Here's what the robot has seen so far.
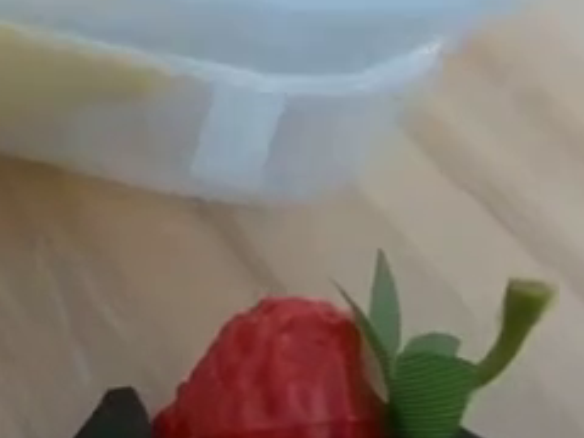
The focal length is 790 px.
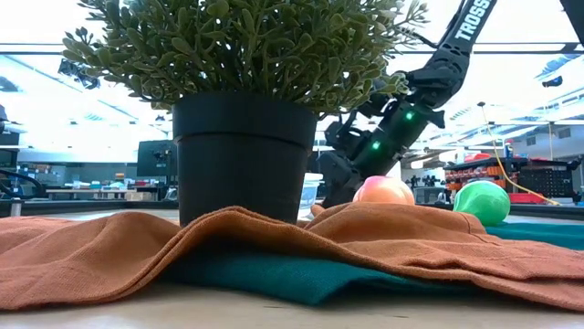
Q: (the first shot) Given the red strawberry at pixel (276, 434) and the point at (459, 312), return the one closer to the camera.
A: red strawberry at pixel (276, 434)
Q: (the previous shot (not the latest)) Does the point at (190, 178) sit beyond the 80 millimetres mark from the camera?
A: yes
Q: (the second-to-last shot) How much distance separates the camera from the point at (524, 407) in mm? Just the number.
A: 115
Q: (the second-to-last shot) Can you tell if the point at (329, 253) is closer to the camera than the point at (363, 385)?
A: no
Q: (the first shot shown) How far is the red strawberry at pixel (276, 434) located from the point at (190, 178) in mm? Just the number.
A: 52
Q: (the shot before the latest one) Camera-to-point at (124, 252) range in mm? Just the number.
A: 124
